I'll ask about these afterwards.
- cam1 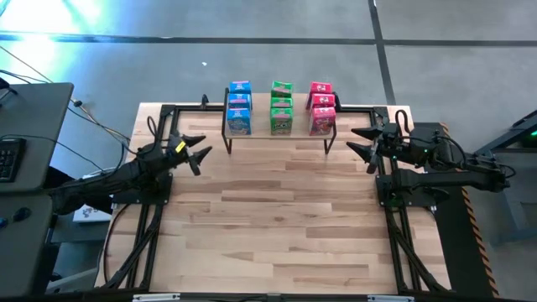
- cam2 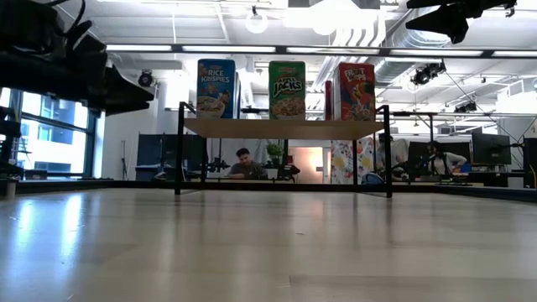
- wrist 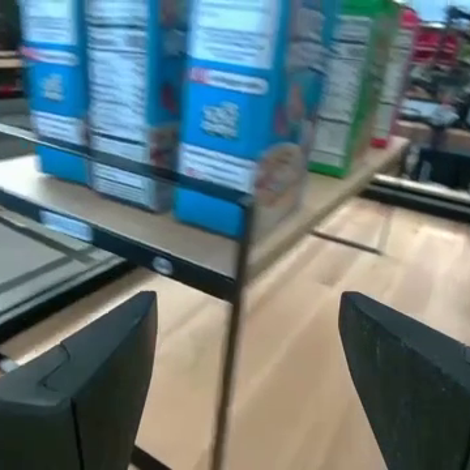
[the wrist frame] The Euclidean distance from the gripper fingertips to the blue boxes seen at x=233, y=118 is 0.089 m.
